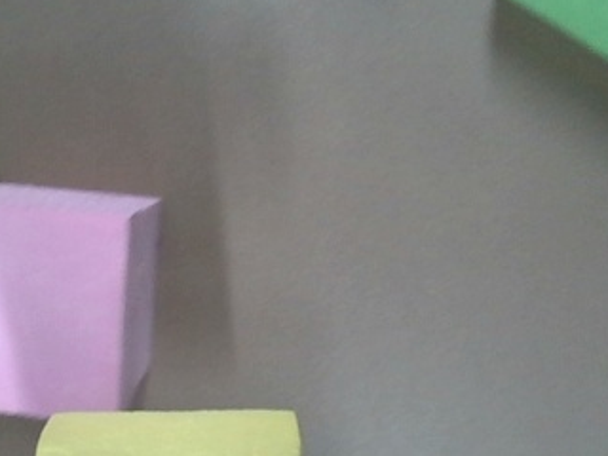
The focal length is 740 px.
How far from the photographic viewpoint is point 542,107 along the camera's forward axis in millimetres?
265

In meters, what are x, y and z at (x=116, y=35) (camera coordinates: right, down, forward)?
(-0.066, -0.067, 0.254)

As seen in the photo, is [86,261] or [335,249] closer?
[86,261]

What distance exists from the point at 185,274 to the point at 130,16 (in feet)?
0.304

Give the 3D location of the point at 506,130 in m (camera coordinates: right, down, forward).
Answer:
(0.069, -0.033, 0.265)

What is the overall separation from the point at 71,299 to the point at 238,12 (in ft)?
0.382

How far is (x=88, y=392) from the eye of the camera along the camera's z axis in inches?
8.10

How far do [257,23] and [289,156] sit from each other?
4.7cm

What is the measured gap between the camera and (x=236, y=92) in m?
0.258

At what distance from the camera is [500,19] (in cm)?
26.1

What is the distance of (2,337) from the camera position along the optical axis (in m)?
0.203

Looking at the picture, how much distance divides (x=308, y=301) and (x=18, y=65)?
0.437ft

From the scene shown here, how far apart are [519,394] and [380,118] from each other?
111 mm

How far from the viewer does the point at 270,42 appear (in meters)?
0.257

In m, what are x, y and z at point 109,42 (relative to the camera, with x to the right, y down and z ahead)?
(-0.068, -0.065, 0.254)

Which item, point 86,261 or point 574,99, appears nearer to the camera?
point 86,261

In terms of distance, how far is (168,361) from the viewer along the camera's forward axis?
267 millimetres

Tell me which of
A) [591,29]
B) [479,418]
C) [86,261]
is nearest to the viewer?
[86,261]

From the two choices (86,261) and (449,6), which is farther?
(449,6)

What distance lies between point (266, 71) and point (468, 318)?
0.370 feet

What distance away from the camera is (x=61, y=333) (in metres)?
0.204

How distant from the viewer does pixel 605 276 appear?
0.272 metres

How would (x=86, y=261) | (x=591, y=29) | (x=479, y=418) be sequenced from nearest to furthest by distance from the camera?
1. (x=86, y=261)
2. (x=591, y=29)
3. (x=479, y=418)
